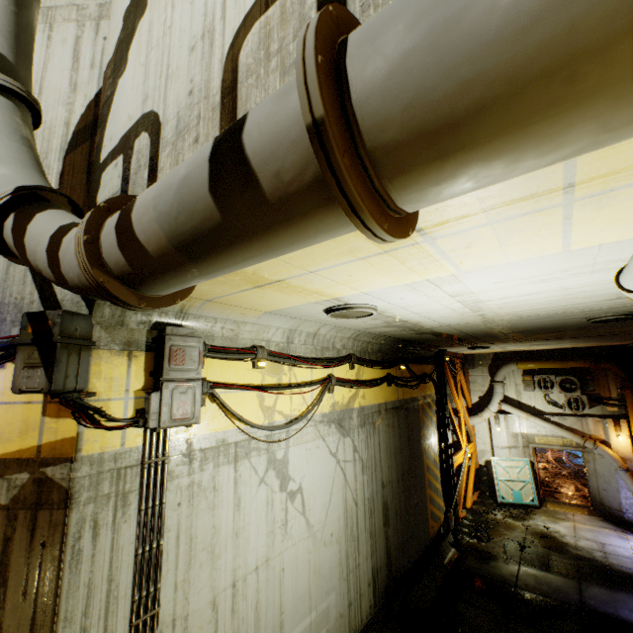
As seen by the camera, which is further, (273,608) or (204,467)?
(273,608)

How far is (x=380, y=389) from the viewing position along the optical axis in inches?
345

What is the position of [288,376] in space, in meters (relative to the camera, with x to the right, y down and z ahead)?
(-0.52, 1.11, 5.88)

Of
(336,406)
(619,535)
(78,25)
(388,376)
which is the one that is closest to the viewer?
(78,25)

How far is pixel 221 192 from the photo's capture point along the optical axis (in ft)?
3.43

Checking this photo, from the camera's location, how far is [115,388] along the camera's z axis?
11.7 feet

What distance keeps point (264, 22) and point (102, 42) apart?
3750mm

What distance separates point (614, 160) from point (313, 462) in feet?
19.6

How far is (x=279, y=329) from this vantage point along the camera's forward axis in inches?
226

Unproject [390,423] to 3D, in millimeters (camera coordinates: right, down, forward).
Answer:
(2086, 3038, 8961)

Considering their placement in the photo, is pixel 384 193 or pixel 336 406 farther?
pixel 336 406

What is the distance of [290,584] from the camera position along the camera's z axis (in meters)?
5.25

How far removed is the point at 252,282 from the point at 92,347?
1885mm

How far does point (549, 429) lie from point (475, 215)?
1688 cm

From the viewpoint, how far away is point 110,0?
4.32 metres

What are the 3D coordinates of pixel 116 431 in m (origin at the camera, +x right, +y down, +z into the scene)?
(-2.23, 1.29, 3.53)

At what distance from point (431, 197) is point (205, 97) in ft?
7.54

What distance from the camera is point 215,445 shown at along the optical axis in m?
4.48

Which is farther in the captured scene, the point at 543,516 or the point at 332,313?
the point at 543,516

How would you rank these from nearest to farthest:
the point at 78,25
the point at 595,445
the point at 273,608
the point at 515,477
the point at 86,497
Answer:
the point at 86,497 < the point at 78,25 < the point at 273,608 < the point at 595,445 < the point at 515,477

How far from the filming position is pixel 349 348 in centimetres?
772

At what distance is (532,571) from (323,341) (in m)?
10.3

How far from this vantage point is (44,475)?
3197mm
